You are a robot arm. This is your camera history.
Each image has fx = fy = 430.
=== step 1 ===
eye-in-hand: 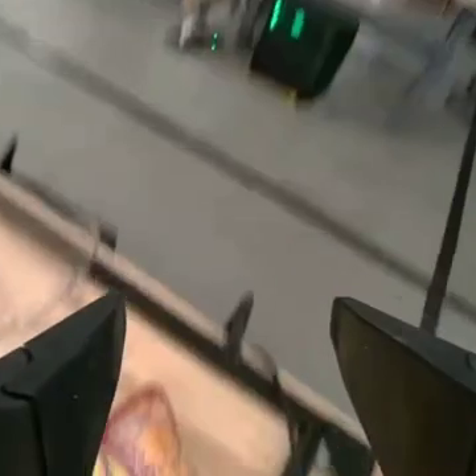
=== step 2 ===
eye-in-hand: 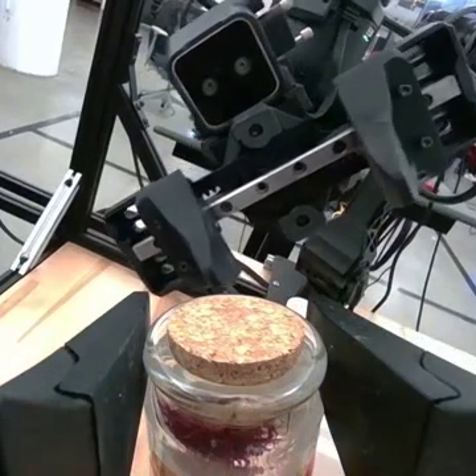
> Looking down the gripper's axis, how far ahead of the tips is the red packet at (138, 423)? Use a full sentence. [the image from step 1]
The gripper's remaining advance to be level with the red packet at (138, 423) is 22.2 centimetres.
